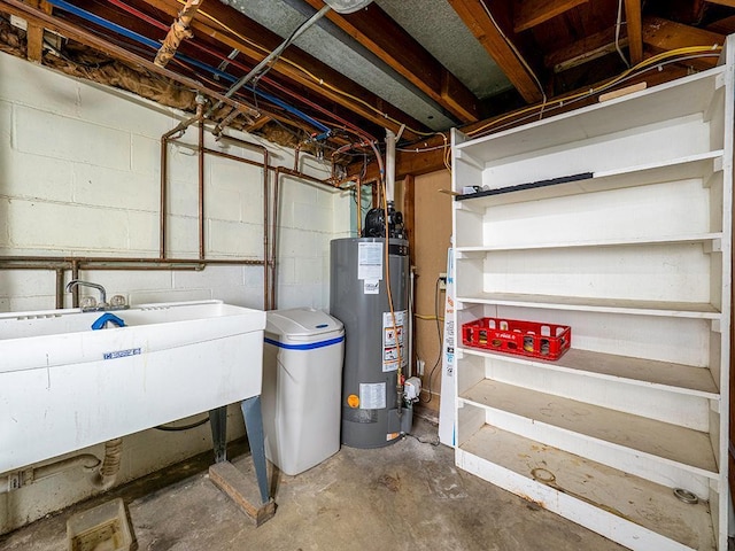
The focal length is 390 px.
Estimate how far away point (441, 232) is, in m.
2.370
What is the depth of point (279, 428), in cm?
186.4
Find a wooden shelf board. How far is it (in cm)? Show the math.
Pixel: (595, 304)
Edges: (457, 297), (719, 313)
Size in pixels = √((719 − 457)² + (313 − 297)²) = 262 px
True size ≈ 105.3 cm
Distance = focal length × true size ÷ size in pixels = 390 × 105.3 ÷ 262 = 156.7 cm
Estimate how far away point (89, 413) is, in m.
1.220
